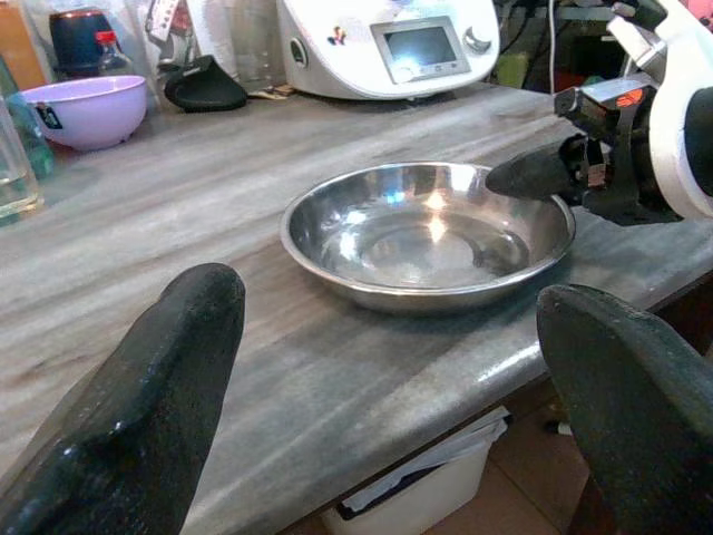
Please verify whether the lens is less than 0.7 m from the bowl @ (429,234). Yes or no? Yes.
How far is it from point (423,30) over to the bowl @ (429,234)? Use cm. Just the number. 38.9
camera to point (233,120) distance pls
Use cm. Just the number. 55.4
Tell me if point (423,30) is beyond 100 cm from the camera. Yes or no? No.
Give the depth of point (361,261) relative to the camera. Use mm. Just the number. 261
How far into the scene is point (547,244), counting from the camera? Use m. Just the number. 0.231
